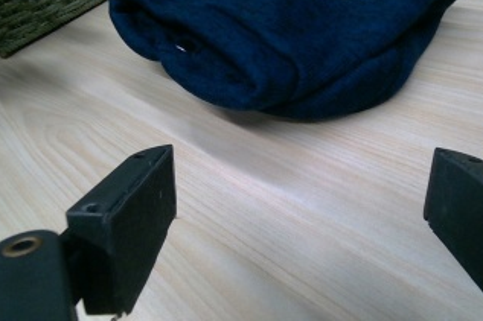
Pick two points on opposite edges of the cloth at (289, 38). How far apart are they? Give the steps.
True span ≈ 19.2 cm
Edges: (124, 38), (431, 38)
Span in the image = 431 - 124 = 307 px
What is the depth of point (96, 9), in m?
0.355
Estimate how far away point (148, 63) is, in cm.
26.0
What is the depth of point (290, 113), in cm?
17.4
